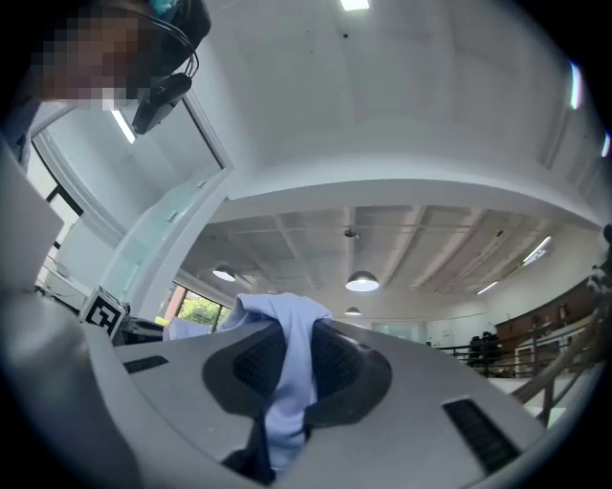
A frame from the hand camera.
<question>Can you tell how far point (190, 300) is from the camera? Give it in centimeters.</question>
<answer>438.7 centimeters.</answer>
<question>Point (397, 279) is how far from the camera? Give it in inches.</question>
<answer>192.2 inches.</answer>
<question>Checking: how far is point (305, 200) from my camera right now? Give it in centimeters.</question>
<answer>97.6 centimeters.</answer>
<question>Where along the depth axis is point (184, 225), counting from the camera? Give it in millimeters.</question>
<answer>707 millimeters.</answer>
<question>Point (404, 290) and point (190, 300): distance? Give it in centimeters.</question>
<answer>841.4 centimeters.</answer>
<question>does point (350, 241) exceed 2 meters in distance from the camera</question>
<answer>Yes.</answer>
